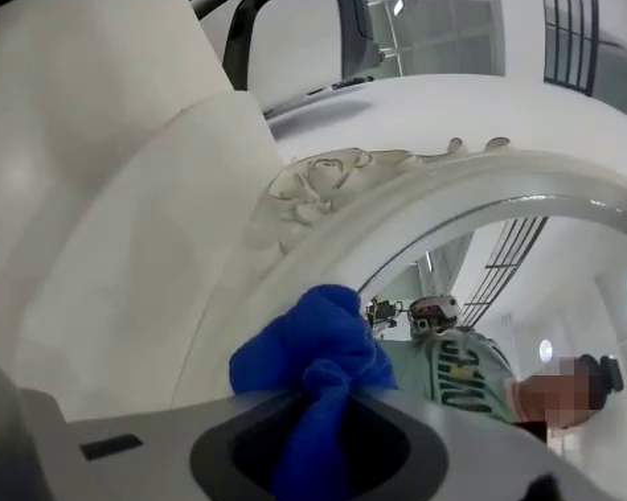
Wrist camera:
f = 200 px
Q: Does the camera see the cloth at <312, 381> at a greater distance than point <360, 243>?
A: nope
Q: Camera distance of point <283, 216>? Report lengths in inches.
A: Roughly 8.3 inches from the viewpoint.
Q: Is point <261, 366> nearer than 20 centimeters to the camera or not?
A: yep
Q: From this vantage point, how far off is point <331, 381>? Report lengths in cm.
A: It's 8.3 centimeters away.
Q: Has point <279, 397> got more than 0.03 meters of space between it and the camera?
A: yep
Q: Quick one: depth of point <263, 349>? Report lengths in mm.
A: I'd estimate 97 millimeters.
